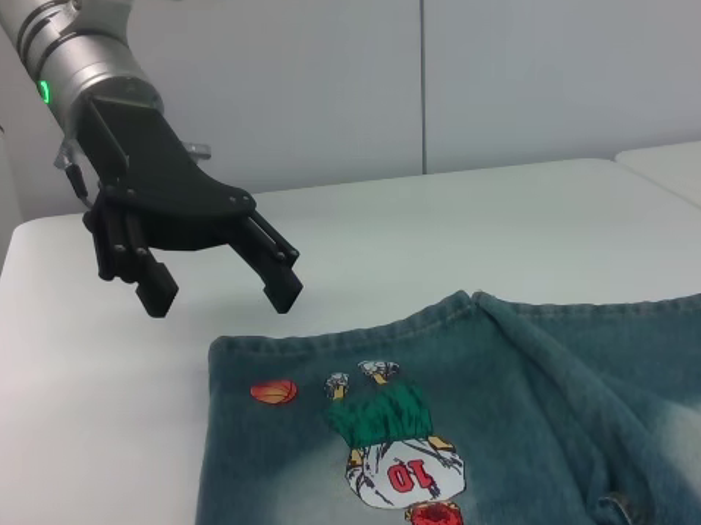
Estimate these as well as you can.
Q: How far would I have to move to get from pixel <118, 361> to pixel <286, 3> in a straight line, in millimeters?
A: 381 mm
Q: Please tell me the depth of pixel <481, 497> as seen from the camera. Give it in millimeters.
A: 427 mm
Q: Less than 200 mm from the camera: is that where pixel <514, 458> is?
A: no
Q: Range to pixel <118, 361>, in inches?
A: 22.6 in
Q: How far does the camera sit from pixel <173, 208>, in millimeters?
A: 447 mm
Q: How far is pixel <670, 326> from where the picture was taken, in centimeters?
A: 55.1 cm
